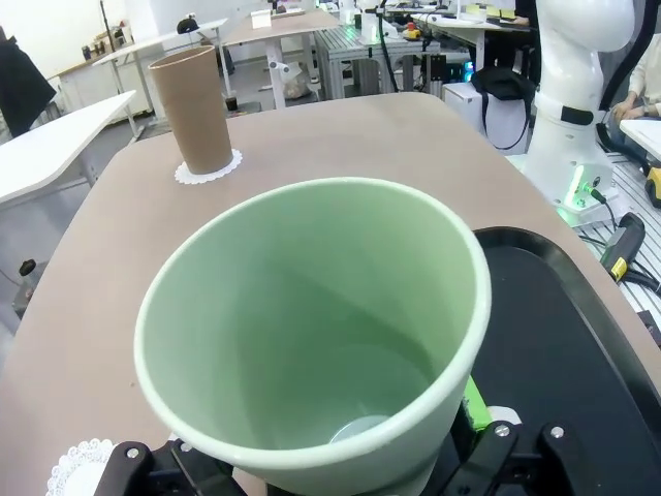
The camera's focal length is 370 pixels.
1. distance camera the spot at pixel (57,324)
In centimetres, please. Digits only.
29.9
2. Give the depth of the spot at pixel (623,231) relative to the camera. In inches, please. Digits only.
17.7
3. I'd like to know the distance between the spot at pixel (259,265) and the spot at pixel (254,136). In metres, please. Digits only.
0.468
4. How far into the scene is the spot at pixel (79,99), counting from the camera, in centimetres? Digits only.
311.4
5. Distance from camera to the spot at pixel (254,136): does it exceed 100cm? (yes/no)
No
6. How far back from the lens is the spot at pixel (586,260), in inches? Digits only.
11.4
